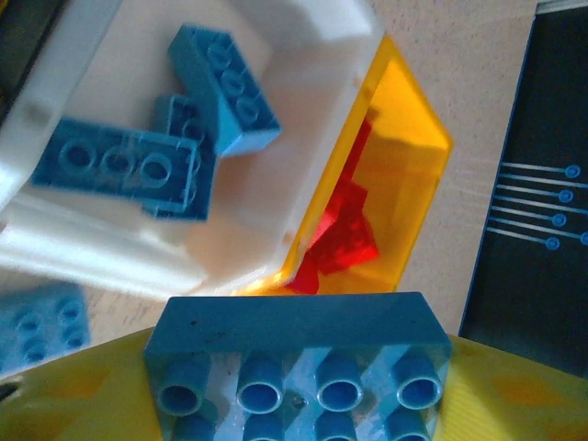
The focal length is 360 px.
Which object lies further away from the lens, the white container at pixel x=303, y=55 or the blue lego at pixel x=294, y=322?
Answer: The white container.
